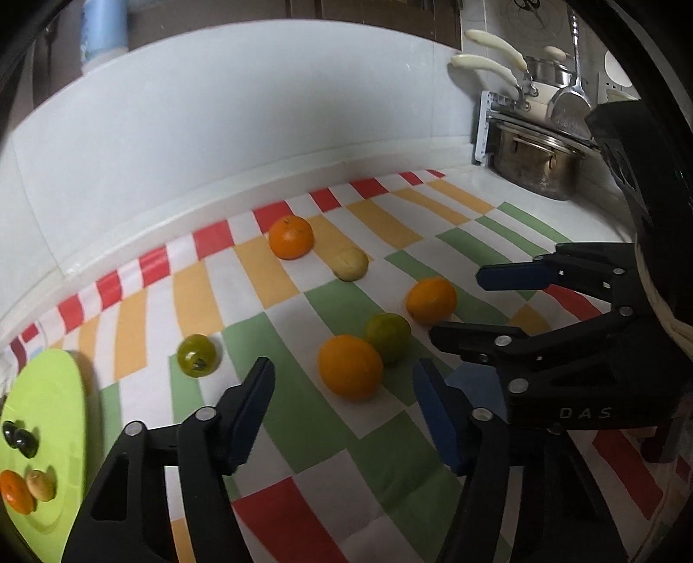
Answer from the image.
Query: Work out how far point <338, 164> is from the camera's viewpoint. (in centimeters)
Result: The distance from the camera to point <338, 164> is 32.0 cm.
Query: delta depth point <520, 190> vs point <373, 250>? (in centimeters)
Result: The range offset of point <520, 190> beyond point <373, 250> is 13.6 cm.
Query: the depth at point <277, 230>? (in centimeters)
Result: Point <277, 230> sits 22.4 cm from the camera.
